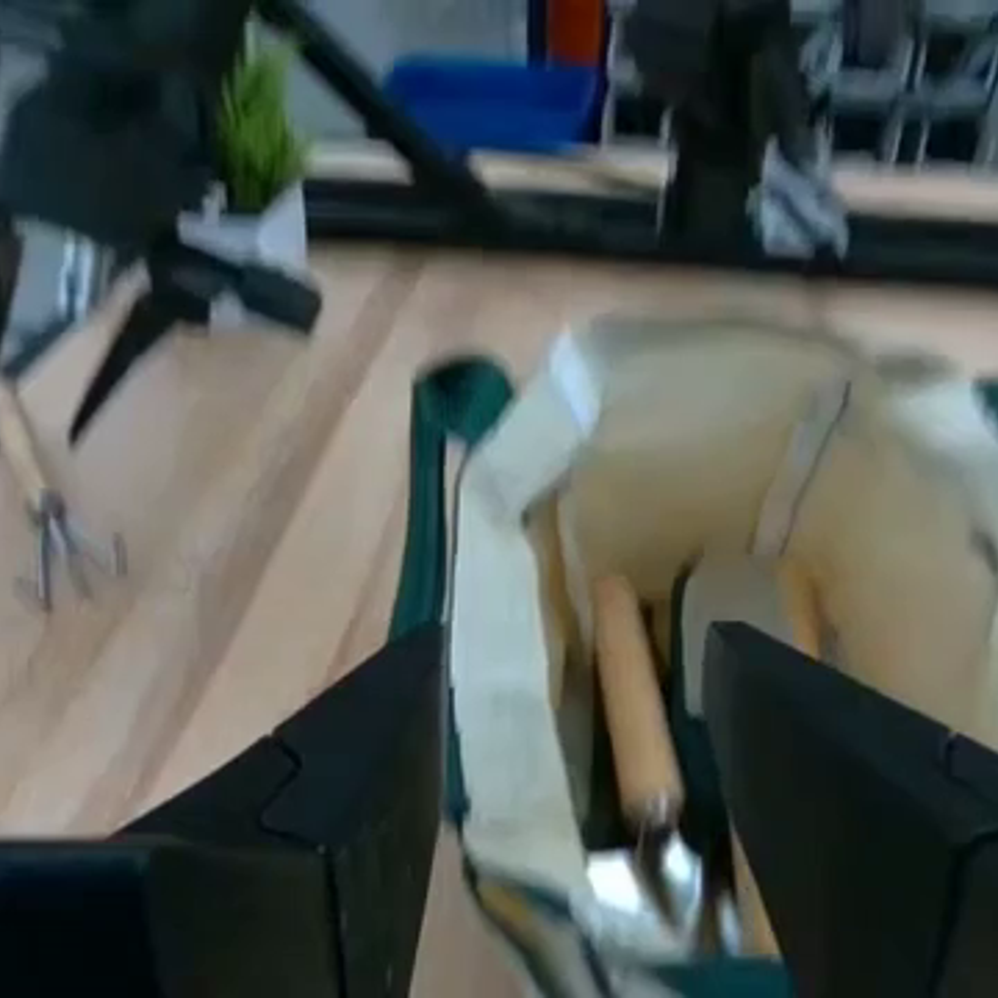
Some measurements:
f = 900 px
In this shot, the vertical image direction of the wooden tool handle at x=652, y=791 with respect to the bag at x=694, y=439 is down.
Sideways direction for the wooden tool handle to reach alignment with the gripper, in image terms: left.
